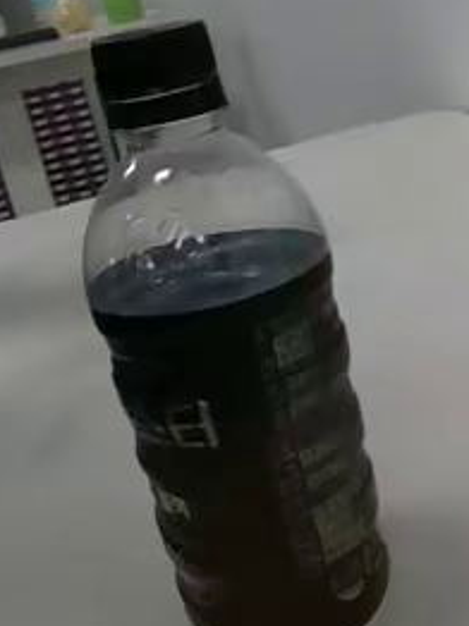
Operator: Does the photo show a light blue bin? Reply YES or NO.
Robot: NO
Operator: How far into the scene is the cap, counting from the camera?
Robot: 0.236 m
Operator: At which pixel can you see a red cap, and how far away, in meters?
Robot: Not in the image
